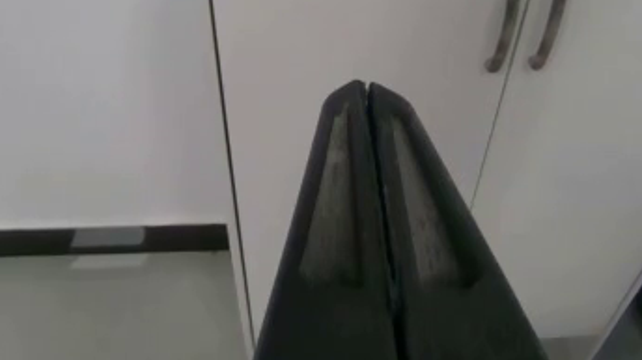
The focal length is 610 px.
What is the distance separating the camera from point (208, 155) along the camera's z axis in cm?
95.2

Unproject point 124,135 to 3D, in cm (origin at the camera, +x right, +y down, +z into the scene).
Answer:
(-29.9, -6.9, 91.7)

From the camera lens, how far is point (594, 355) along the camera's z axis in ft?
3.184

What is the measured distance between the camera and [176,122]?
35.70 inches

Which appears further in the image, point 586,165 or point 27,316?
point 27,316

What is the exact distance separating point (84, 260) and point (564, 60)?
0.869m

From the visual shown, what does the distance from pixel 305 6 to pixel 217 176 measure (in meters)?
0.555

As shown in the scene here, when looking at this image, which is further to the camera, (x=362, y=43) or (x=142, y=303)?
(x=142, y=303)

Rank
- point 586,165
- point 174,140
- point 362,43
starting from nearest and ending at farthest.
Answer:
point 362,43, point 586,165, point 174,140

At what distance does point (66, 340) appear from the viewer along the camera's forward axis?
0.992 meters

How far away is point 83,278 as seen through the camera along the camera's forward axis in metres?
1.060

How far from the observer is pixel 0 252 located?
107.3 cm

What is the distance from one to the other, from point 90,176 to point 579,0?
2.505 ft

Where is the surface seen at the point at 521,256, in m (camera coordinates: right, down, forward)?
(0.259, 0.098, 0.798)

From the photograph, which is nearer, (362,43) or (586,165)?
(362,43)

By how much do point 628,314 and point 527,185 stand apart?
0.569 meters

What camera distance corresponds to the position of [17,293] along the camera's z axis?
3.399 feet

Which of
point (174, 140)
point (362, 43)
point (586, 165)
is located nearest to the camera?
point (362, 43)

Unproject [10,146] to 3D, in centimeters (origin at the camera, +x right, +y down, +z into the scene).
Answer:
(-46.9, -5.1, 90.8)

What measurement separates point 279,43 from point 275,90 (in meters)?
0.051

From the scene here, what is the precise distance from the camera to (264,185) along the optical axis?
0.639 m

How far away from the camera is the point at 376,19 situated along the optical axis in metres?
0.504

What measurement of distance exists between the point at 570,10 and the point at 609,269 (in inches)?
17.76
